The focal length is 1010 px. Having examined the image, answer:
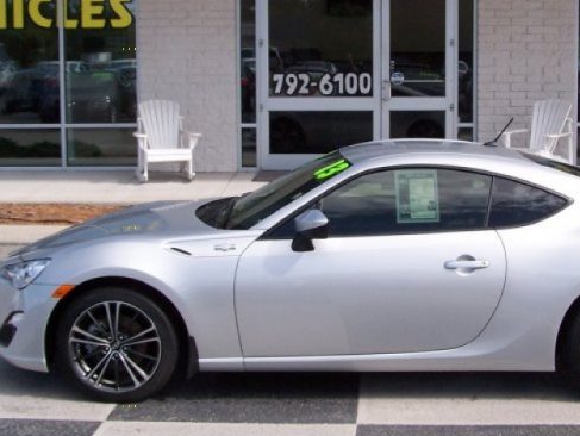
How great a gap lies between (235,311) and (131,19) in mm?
9766

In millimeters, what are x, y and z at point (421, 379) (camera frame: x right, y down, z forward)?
(791, 973, 6095)

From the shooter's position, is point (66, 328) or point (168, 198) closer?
point (66, 328)

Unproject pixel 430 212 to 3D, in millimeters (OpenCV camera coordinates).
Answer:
(786, -29, 5609)

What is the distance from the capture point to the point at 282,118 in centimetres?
1433

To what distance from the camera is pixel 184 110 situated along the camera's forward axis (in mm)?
14300

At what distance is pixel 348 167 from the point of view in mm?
5773

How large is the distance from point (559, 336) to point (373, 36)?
9112 millimetres

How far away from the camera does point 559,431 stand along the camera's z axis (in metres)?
5.20

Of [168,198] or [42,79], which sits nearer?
[168,198]

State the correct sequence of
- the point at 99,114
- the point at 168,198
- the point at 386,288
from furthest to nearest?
the point at 99,114 > the point at 168,198 > the point at 386,288

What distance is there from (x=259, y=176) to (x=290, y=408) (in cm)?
831

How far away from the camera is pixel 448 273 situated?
5413 mm

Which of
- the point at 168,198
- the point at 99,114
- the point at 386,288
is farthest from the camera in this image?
the point at 99,114

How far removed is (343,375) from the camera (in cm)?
621

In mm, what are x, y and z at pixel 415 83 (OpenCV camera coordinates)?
(1769, -1897, 14130)

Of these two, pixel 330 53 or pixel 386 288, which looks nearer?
pixel 386 288

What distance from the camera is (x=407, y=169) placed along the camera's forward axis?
18.7ft

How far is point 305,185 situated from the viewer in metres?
5.86

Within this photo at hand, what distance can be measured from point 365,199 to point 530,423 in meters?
1.50

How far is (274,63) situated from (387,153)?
8.53 meters

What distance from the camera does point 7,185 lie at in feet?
44.6

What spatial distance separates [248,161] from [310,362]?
908 cm
